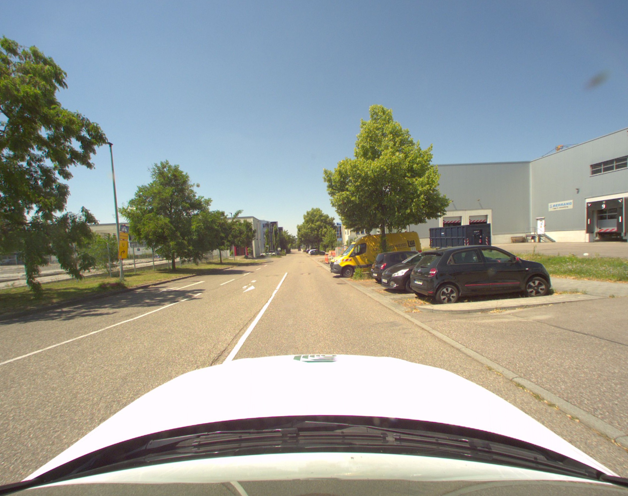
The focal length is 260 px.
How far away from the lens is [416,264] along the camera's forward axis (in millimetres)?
8388

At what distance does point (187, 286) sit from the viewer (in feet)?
48.3

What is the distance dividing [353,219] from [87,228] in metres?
12.0

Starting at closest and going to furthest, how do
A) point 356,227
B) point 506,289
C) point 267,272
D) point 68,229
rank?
point 506,289, point 68,229, point 356,227, point 267,272

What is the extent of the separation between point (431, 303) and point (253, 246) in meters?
58.1

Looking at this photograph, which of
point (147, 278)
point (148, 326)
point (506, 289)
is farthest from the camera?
point (147, 278)

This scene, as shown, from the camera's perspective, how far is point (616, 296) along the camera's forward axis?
20.0ft

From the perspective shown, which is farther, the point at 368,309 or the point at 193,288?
the point at 193,288

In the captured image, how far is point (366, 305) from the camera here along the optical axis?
802 cm

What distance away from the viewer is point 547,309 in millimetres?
5809

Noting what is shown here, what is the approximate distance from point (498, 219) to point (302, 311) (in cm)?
4023

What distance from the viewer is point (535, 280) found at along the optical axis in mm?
7398

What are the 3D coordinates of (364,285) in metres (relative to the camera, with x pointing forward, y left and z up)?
(12.34, -2.36, -1.74)

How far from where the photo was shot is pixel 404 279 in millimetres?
9423

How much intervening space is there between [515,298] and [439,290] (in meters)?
1.80

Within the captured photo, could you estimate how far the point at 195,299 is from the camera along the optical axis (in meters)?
10.4

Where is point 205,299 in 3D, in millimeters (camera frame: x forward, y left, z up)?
(10169, 4218, -1991)

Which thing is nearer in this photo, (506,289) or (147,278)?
(506,289)

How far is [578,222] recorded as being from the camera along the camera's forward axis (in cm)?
3180

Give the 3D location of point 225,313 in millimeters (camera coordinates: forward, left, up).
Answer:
(7529, 2563, -1855)

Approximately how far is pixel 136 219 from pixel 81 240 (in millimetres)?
10234

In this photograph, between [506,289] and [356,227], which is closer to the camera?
[506,289]

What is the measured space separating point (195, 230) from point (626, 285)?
21.9 m
